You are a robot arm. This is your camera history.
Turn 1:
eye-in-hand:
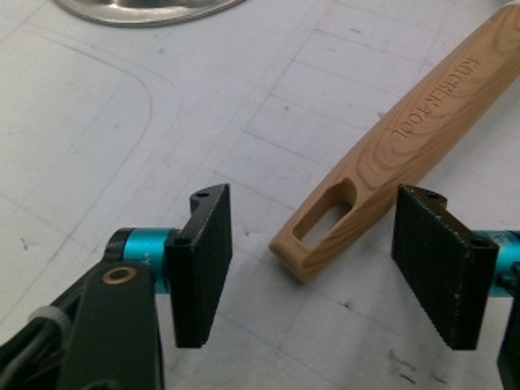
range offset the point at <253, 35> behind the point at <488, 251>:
3.7in
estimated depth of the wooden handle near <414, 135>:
4.1in
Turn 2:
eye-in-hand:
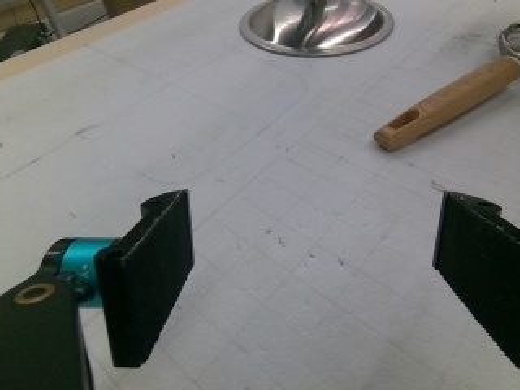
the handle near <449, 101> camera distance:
8.4in
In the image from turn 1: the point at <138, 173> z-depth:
5.2in
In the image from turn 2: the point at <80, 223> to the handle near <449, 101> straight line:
9.0in
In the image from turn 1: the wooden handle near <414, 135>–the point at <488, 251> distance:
2.0in
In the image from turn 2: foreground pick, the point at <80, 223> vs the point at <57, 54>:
the point at <80, 223>
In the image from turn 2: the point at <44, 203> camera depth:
8.2in
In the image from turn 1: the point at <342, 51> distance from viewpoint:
5.7in
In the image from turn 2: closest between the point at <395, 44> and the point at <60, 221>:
the point at <60, 221>
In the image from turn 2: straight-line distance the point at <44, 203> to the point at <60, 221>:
0.8in
